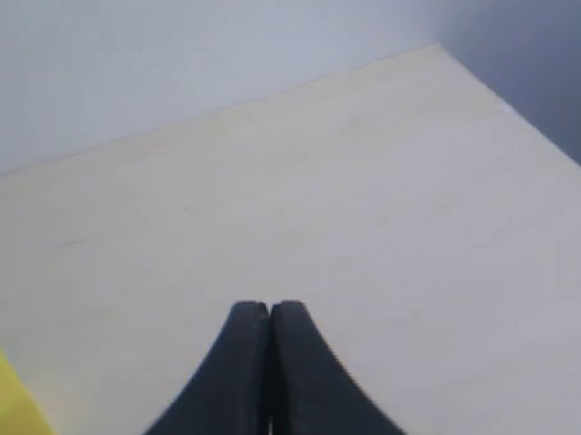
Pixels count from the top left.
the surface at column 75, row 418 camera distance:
475 mm
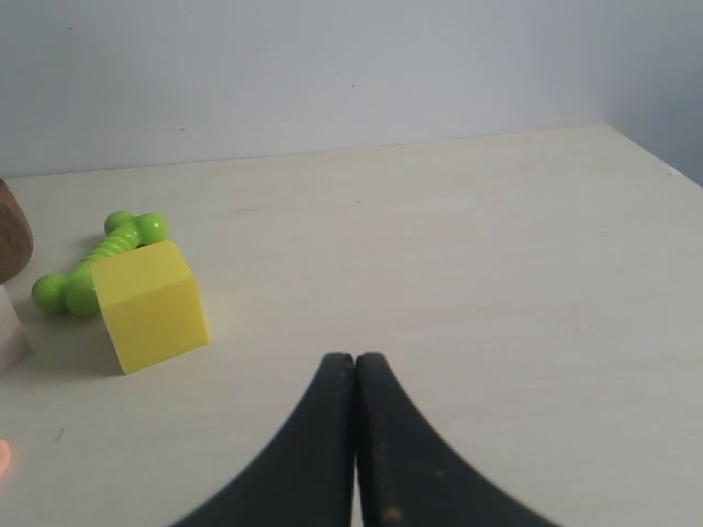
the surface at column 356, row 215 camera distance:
551 mm
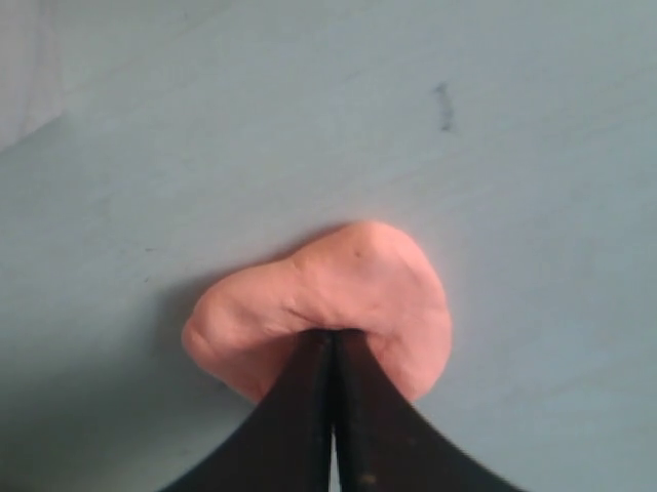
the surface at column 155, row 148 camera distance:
108 mm
